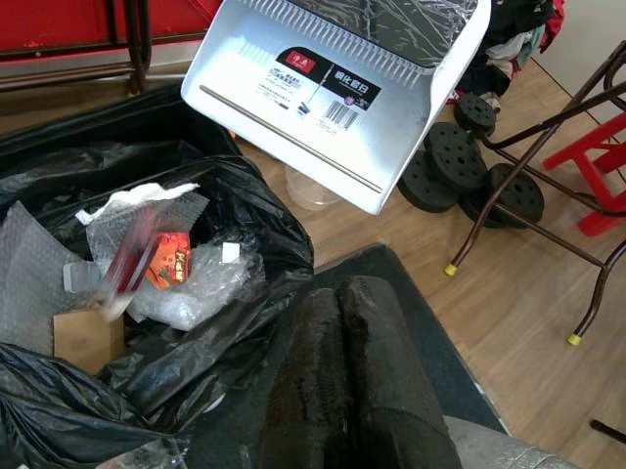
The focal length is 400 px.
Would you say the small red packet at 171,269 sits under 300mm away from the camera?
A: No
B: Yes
A
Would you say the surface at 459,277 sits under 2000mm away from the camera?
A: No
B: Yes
B
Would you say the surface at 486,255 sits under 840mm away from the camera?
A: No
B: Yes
A
